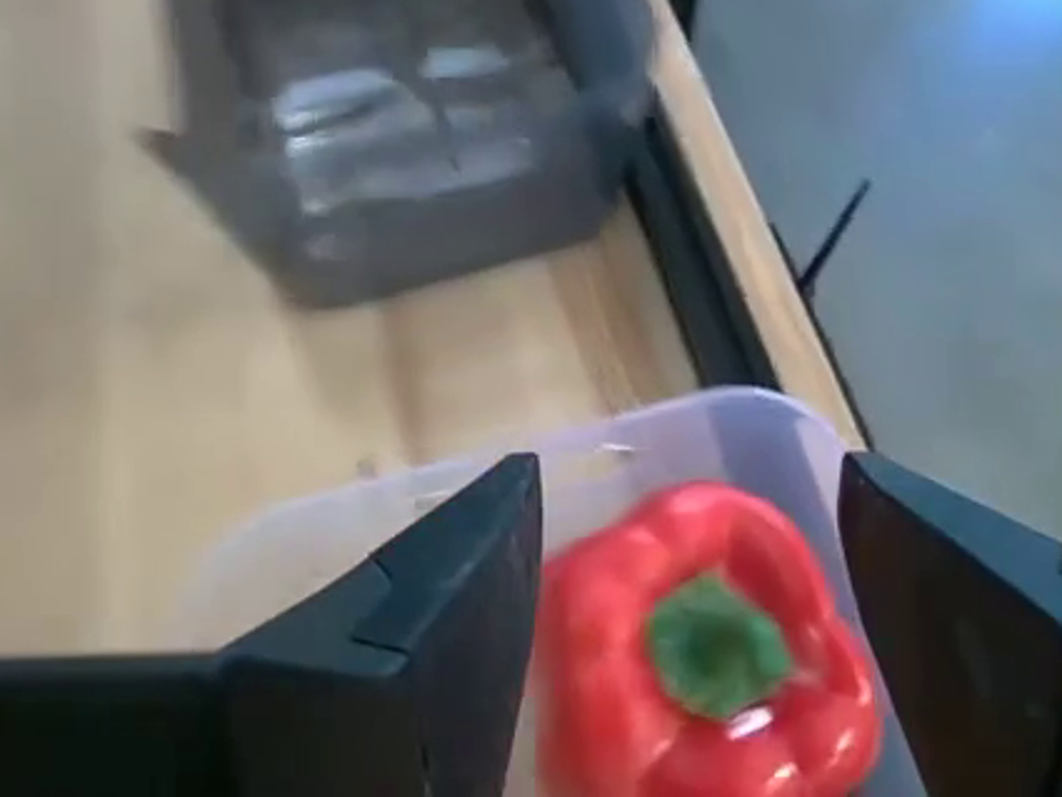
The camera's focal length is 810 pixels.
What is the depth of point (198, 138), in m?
0.245
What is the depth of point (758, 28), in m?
1.625
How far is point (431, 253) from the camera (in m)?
0.256
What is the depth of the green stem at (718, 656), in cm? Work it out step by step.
True size ≈ 2.5 cm
Opposite edges: (679, 585), (746, 705)
Apparent size = √((746 − 679)² + (705 − 585)²) = 137 px
Depth = focal length × true size / apparent size = 810 × 2.5 / 137 = 14.8 cm
